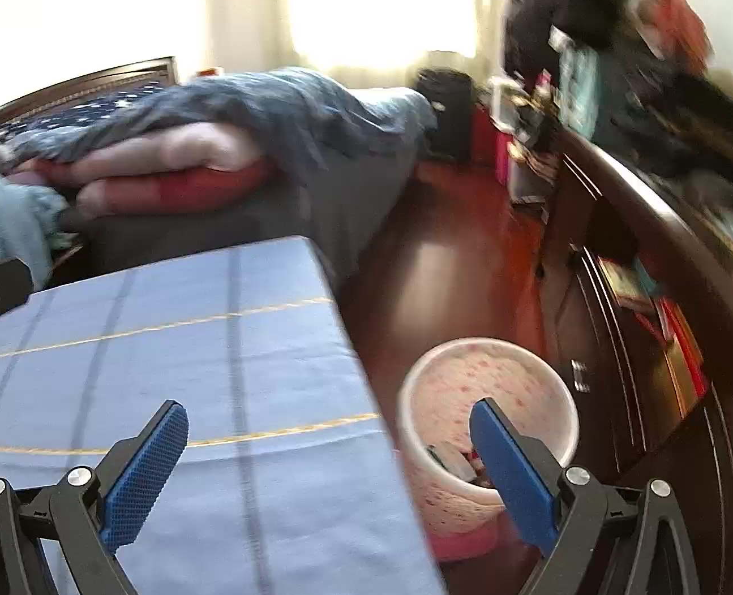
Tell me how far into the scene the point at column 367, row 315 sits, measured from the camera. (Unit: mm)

1145 millimeters

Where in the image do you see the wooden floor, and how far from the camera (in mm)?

column 446, row 277, 1338 millimeters

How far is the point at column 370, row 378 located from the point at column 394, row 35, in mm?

2779 millimeters

